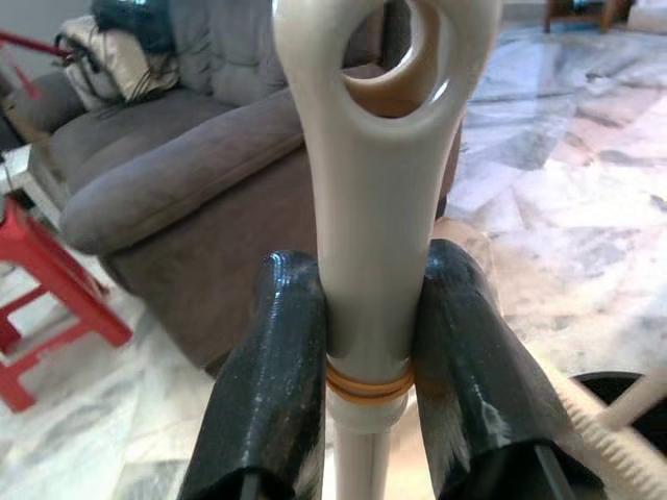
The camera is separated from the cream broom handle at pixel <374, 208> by 0.067 m.
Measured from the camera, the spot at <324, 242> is 0.077 m away.
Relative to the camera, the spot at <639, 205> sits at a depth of 1.150 m.
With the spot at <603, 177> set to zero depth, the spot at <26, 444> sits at -0.242 m.
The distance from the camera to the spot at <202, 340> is 0.894 m.
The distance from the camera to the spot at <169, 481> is 0.868 m.
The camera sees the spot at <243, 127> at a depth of 0.838 m.
